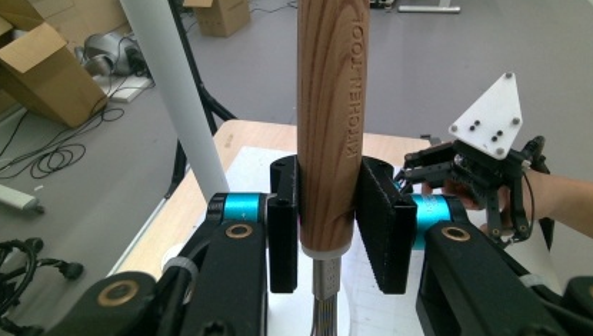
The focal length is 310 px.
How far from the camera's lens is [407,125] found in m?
1.630

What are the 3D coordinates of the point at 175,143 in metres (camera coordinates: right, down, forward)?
(-0.644, -0.129, 1.651)

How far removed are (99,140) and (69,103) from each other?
277 millimetres

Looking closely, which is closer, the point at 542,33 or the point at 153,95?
the point at 153,95

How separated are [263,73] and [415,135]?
1098 mm

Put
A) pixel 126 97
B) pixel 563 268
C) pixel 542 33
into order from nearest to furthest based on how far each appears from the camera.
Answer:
pixel 563 268
pixel 126 97
pixel 542 33

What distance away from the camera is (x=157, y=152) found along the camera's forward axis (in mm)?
1611

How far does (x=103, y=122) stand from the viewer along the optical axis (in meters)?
1.834

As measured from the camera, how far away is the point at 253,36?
2554 mm

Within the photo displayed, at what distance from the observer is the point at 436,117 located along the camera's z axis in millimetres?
1654

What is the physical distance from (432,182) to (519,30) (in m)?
2.646

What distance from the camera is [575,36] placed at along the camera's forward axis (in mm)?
2151

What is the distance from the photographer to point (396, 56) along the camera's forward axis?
214.7cm

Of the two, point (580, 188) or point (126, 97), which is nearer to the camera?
point (580, 188)

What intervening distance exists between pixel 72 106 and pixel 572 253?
240.8 centimetres

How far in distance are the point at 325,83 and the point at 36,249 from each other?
1562 millimetres

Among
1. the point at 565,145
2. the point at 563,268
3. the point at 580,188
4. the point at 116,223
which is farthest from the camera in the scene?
the point at 565,145

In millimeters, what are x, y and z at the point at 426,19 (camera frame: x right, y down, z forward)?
(1082, -1236, 2551)

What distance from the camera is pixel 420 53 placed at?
2153 mm

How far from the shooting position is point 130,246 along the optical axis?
1221 millimetres

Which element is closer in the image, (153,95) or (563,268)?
(563,268)

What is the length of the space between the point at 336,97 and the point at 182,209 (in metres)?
0.494

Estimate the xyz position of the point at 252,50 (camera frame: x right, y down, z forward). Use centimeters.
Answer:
(-33.8, -89.8, 237.5)
